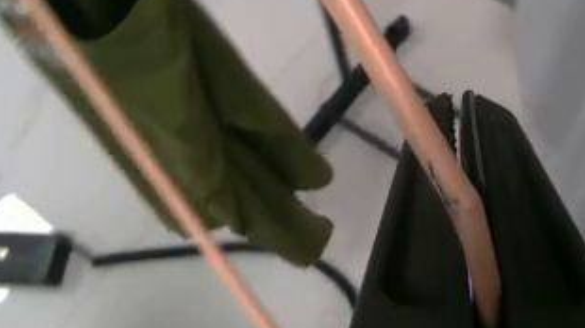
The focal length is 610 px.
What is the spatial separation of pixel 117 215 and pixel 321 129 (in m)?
0.432

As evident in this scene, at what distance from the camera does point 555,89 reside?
0.577 m

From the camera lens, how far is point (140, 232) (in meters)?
1.258

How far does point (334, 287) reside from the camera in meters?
1.139

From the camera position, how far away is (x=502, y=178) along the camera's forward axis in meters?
0.098

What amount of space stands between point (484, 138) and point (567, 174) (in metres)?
0.504

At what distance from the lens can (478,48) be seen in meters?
1.277

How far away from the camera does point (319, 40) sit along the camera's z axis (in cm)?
136.4

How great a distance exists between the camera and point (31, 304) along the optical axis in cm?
124.2

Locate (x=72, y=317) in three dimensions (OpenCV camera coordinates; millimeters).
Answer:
(-391, 279, 1216)

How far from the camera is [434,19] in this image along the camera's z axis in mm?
1325

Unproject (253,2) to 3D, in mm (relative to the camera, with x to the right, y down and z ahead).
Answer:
(-84, -376, 1438)

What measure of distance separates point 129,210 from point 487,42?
0.821m

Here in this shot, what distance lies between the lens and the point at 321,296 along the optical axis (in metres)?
1.136

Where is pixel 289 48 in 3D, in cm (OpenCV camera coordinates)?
(-0.2, -26.0, 137.3)
